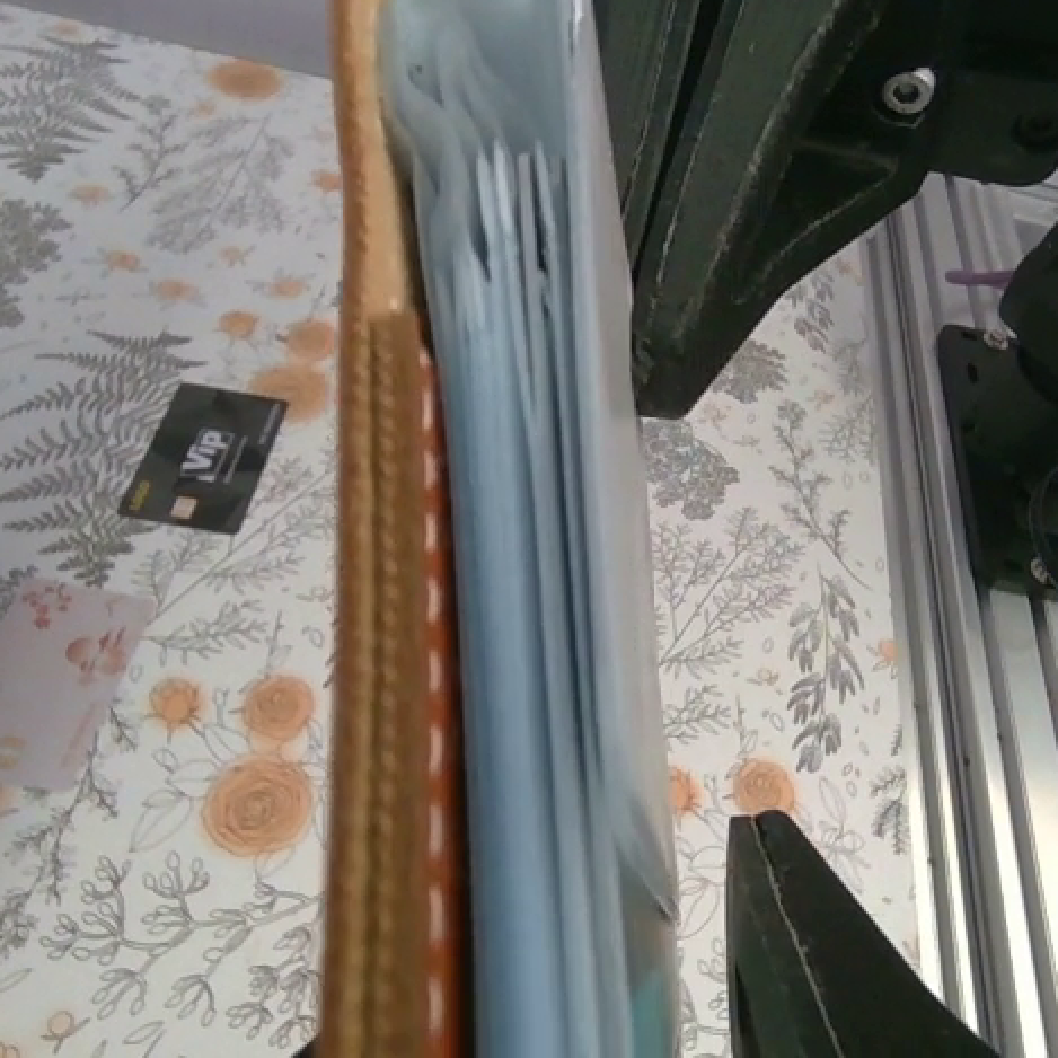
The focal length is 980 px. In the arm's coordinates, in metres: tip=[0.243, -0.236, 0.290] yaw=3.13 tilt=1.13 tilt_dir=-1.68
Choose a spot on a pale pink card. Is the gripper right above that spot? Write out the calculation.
Pale pink card: pixel (16, 729)
Where the gripper would land: below the image
Offset right in the image ≈ -0.192 m
Offset up in the image ≈ 0.134 m
Image right, in the arm's axes = (cos(yaw), sin(yaw)) = (cos(3.13), sin(3.13)) = (-1.000, 0.012)
Image up, in the arm's axes = (-sin(yaw), cos(yaw)) = (-0.012, -1.000)
Move = offset right * image right + offset up * image up = -0.192 * (-1.000, 0.012) + 0.134 * (-0.012, -1.000) = (0.190, -0.136) m
New position = tip + move = (0.243, -0.236) + (0.190, -0.136) = (0.433, -0.372) m
Length of the move = sqrt(0.190^2 + (-0.136)^2) = 0.234 m
Lined up (within 0.02 m)? 0.234 >= 0.02, so no
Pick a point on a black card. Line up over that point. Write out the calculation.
Black card: pixel (197, 481)
Where the gripper would land: below the image
Offset right in the image ≈ -0.160 m
Offset up in the image ≈ 0.261 m
Image right, in the arm's axes = (cos(yaw), sin(yaw)) = (cos(3.13), sin(3.13)) = (-1.000, 0.012)
Image up, in the arm's axes = (-sin(yaw), cos(yaw)) = (-0.012, -1.000)
Move = offset right * image right + offset up * image up = -0.160 * (-1.000, 0.012) + 0.261 * (-0.012, -1.000) = (0.157, -0.263) m
New position = tip + move = (0.243, -0.236) + (0.157, -0.263) = (0.400, -0.499) m
Length of the move = sqrt(0.157^2 + (-0.263)^2) = 0.306 m
Lined up already (within 0.02 m)? 0.306 >= 0.02, so no
